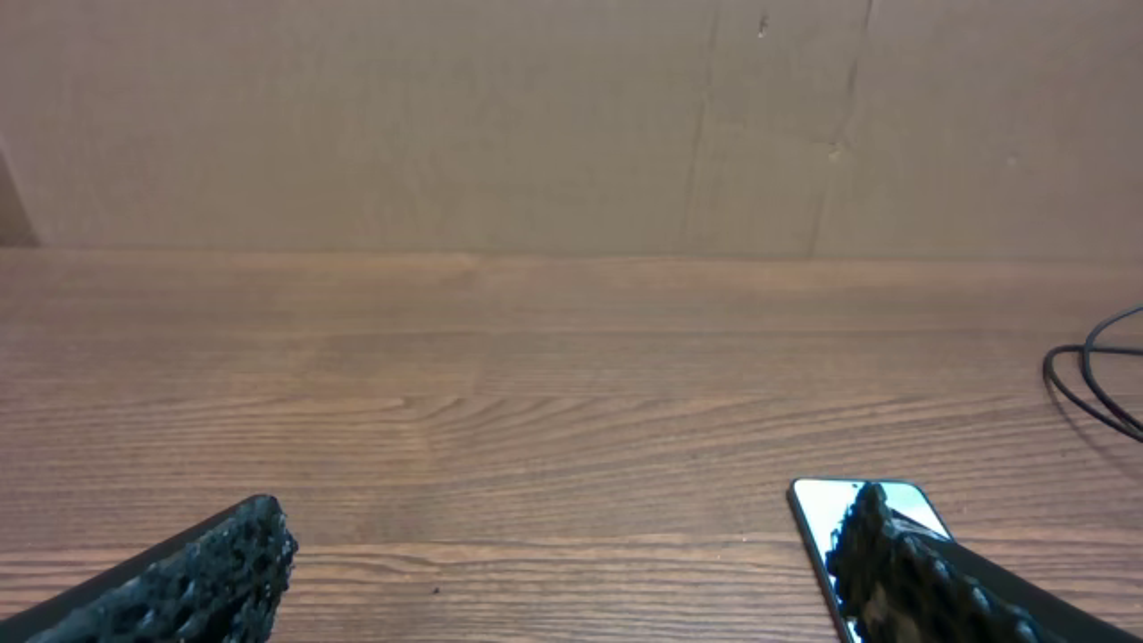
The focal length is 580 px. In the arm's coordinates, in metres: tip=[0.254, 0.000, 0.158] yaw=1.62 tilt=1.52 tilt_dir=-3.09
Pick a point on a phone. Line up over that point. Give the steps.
Phone: pixel (824, 497)
Spot straight below the gripper: below the picture
Gap right in the picture ≈ 0.149 m
Gap up in the picture ≈ 0.169 m
Picture right, in the arm's axes = (cos(yaw), sin(yaw)) = (cos(1.62), sin(1.62)) = (-0.049, 0.999)
Picture up, in the arm's axes = (-sin(yaw), cos(yaw)) = (-0.999, -0.049)
Move = gap right × picture right + gap up × picture up = 0.149 × (-0.049, 0.999) + 0.169 × (-0.999, -0.049) = (-0.176, 0.141) m
New position = tip + move = (0.254, 0.000) + (-0.176, 0.141) = (0.078, 0.141) m
Length of the move = √((-0.176)² + 0.141²) = 0.226 m
Lined up before the move (within 0.02 m)? 0.226 ≥ 0.02, so no
